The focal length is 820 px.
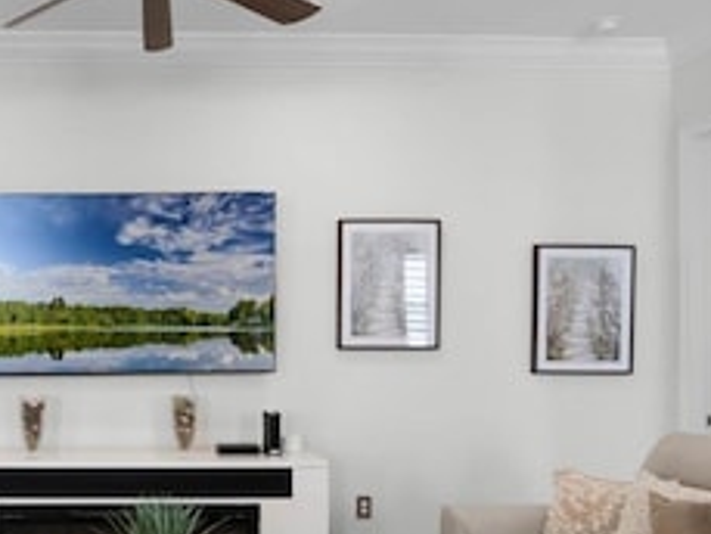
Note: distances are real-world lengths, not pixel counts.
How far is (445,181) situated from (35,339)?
2303 mm

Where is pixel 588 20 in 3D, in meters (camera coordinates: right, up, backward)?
(1.03, 1.16, -4.57)

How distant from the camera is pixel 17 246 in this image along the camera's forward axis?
3937 mm

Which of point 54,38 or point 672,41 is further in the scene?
point 672,41

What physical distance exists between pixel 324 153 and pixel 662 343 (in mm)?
2055

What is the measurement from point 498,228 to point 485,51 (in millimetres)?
915

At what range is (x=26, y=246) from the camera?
395 centimetres

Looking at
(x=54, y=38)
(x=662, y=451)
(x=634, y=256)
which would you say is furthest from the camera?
(x=634, y=256)

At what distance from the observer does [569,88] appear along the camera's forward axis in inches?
193

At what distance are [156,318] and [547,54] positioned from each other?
96.9 inches

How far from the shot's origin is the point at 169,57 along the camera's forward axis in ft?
14.1

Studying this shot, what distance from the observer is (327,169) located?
4.51 meters

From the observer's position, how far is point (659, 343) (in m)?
4.92

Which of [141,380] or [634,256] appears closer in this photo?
[141,380]

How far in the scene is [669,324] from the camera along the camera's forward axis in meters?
4.93

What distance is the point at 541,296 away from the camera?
4.75m

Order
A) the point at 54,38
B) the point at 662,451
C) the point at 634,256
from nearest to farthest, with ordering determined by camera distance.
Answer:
the point at 662,451 < the point at 54,38 < the point at 634,256

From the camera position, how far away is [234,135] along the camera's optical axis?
4381 millimetres

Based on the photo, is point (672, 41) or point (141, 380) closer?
point (141, 380)

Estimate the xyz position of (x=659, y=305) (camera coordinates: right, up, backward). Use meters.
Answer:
(1.51, -0.24, -4.94)

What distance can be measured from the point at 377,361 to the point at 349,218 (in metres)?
0.76

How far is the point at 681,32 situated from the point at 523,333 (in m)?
1.67

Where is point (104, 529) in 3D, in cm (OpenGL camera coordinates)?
(-119, -125, -367)
